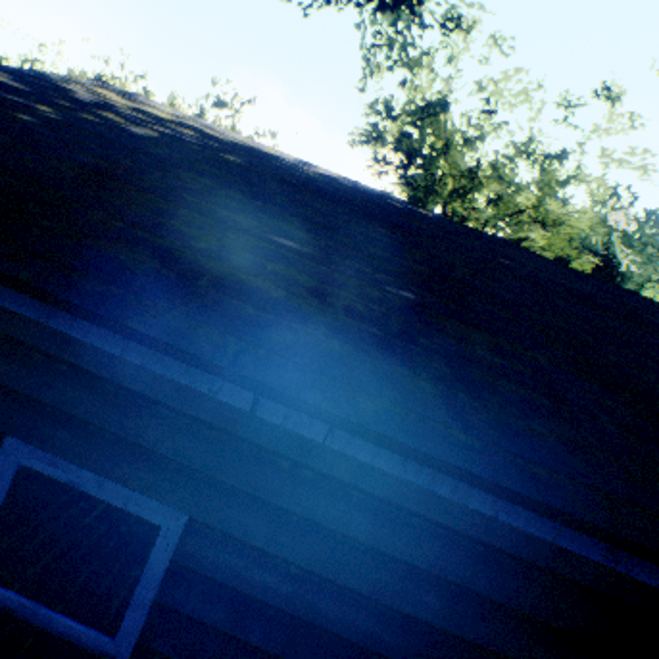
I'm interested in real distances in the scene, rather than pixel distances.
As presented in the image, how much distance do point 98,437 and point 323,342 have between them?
4.92 ft

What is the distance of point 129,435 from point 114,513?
267 inches

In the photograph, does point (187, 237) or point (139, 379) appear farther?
point (139, 379)

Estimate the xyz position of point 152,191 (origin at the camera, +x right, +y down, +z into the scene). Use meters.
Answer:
(-1.04, -0.81, 3.46)

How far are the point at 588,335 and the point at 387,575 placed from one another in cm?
238

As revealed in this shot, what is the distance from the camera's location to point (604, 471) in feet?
7.53

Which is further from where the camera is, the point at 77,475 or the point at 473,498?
the point at 77,475

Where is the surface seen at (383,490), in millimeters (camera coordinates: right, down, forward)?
(255, 810, 3210)

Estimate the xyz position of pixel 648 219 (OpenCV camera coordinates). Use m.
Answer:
(39.76, -14.03, 81.69)

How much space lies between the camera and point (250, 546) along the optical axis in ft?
10.4

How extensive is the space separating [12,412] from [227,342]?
1.77 m

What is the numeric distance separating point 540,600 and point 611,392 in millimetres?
1095

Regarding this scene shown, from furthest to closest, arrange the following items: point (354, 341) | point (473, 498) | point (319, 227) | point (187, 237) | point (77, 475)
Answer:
point (319, 227), point (77, 475), point (187, 237), point (354, 341), point (473, 498)

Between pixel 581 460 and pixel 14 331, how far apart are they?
8.83 ft

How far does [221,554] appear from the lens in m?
3.17

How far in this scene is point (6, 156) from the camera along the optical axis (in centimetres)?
293

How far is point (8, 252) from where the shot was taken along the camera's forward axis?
192cm

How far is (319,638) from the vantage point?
126 inches

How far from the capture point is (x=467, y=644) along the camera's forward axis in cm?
324

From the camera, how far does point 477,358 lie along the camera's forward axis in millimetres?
2957

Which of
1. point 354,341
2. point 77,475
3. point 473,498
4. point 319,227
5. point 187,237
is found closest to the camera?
point 473,498

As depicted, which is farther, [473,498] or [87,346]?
[87,346]

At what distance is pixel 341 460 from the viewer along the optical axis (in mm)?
3195
